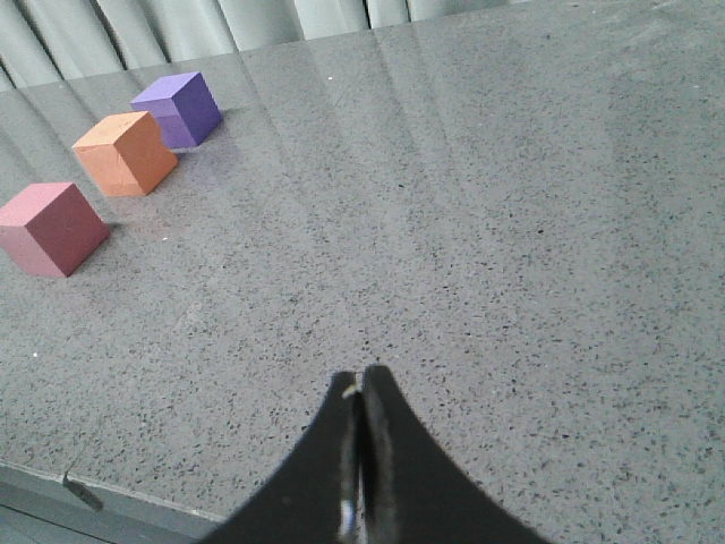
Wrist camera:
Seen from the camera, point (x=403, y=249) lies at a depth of 38.5 centimetres.
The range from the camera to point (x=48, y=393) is 37.8 centimetres.
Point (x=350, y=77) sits 64.1 centimetres from the camera.
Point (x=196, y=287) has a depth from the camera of 42.2 centimetres.
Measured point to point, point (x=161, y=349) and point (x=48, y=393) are 8.1 centimetres apart.
